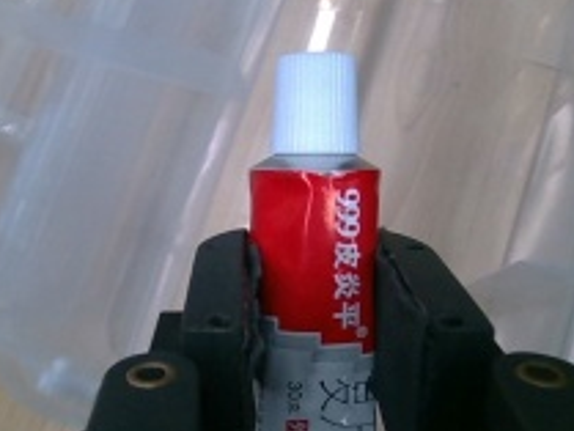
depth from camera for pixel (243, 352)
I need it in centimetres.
7.7
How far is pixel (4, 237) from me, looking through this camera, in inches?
12.0
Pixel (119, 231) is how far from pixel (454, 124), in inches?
7.0
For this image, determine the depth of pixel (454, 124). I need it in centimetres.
30.3
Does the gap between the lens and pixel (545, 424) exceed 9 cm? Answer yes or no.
No.
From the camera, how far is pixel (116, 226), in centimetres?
30.4
